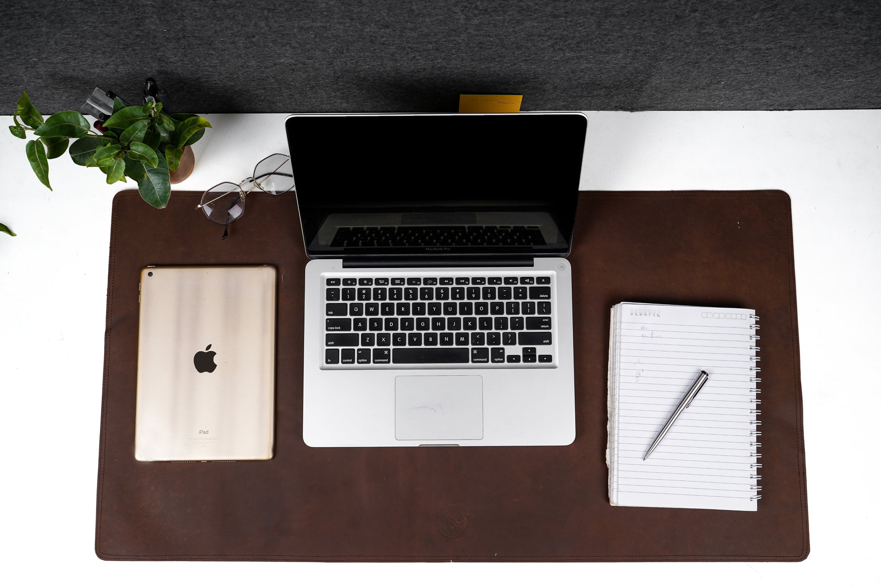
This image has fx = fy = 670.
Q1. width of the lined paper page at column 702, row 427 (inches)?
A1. 6.8 inches

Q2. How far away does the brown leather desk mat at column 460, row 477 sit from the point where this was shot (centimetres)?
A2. 80.0 centimetres

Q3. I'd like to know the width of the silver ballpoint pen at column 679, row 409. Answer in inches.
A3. 0.3 inches

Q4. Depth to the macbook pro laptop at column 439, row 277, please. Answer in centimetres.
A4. 80.6 centimetres

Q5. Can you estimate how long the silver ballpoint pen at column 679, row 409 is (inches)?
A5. 5.0 inches

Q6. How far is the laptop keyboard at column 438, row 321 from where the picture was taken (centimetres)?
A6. 80.0 centimetres

